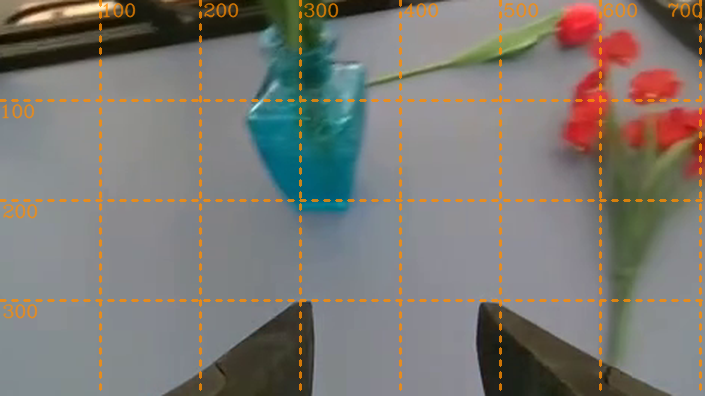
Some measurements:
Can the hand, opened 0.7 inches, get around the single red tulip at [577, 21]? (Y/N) N
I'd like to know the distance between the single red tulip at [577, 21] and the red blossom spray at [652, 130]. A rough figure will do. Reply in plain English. Just about 6 inches.
